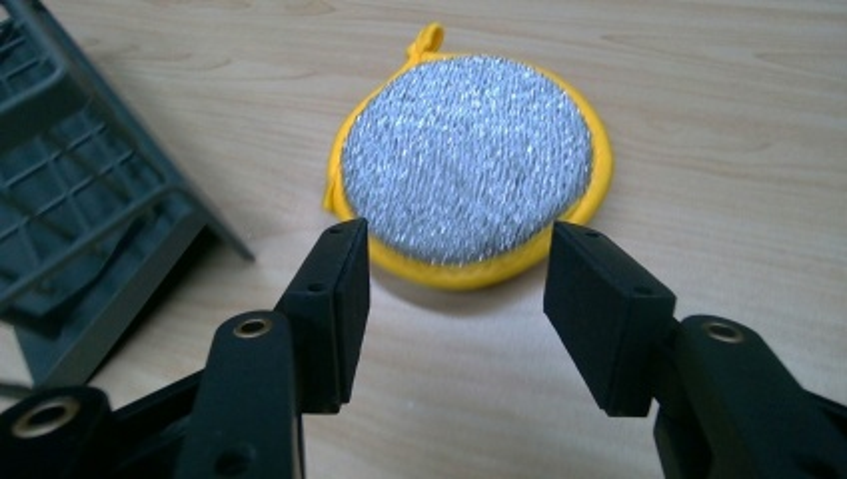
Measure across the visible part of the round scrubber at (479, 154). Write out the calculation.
Actual span ≈ 10.8 cm
Edges: (381, 267), (551, 73)
Apparent span = √((551 − 381)² + (267 − 73)²) = 258 px
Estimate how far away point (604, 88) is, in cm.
22.0
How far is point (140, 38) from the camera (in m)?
0.300
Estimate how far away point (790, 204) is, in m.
0.176
